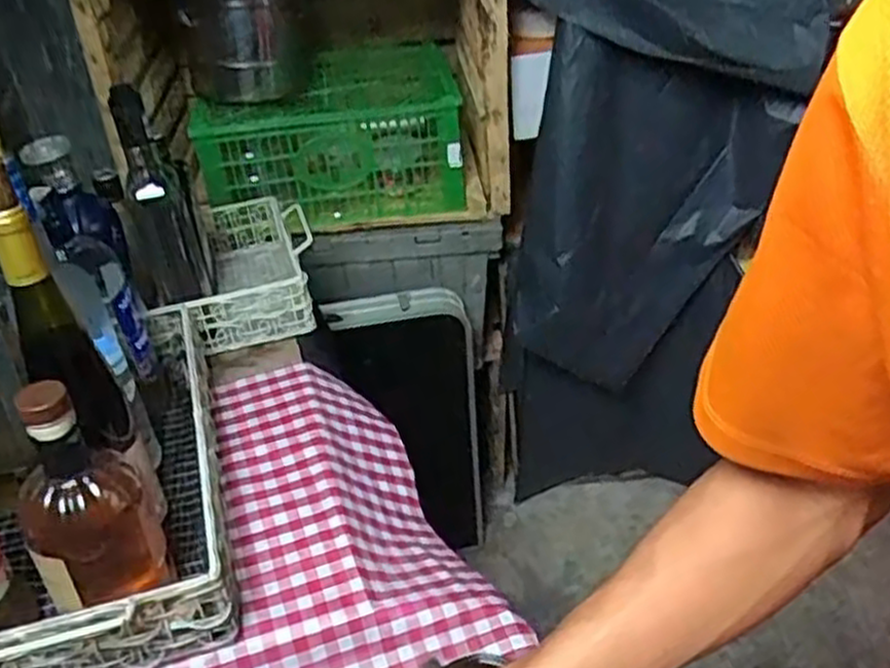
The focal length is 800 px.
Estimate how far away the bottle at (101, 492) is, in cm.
62.5
